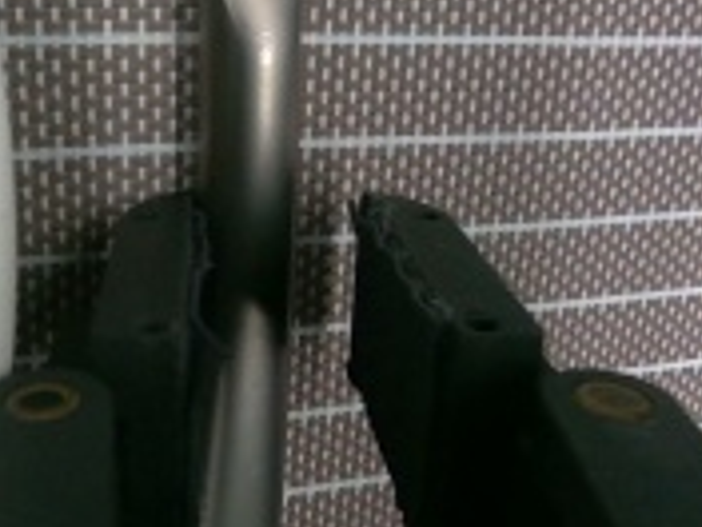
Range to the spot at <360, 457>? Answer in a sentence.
Along the camera's viewing axis, the spot at <360, 457> is 0.128 m out.
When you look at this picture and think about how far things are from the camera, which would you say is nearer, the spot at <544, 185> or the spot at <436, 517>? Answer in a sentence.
Between the spot at <544, 185> and the spot at <436, 517>, the one more in the foreground is the spot at <436, 517>.
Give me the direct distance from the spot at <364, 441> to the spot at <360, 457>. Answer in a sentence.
A straight line from the spot at <364, 441> to the spot at <360, 457> would be 0.003 m long.
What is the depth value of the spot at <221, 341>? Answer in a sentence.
From the viewpoint of this photo, the spot at <221, 341> is 0.089 m away.
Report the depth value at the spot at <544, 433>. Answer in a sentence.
In camera coordinates, the spot at <544, 433> has a depth of 0.072 m.
